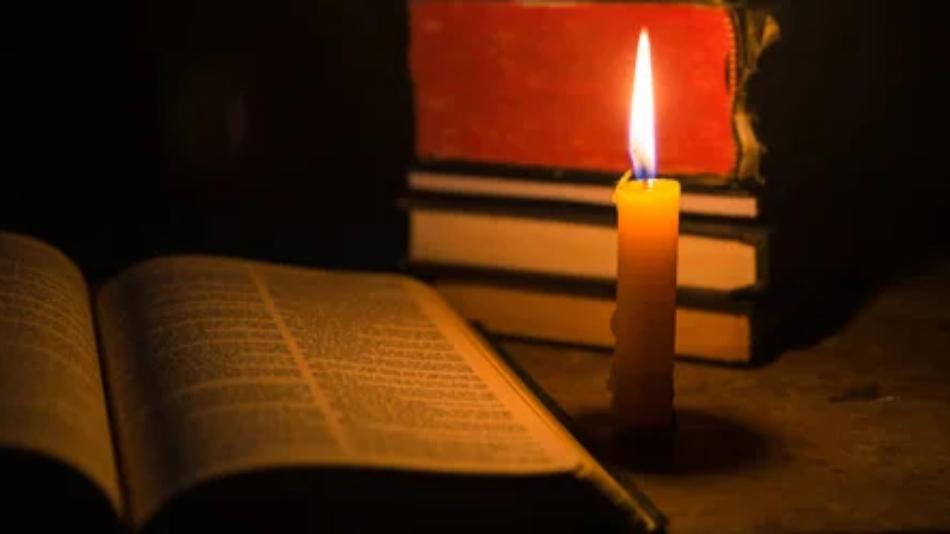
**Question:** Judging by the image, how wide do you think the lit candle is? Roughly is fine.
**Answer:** 22 mm

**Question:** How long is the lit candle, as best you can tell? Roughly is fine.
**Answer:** 153 mm

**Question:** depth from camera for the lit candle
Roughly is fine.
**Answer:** 962 mm

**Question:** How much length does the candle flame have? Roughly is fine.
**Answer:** 60 mm

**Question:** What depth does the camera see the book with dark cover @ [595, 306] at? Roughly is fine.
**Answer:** 1113 mm

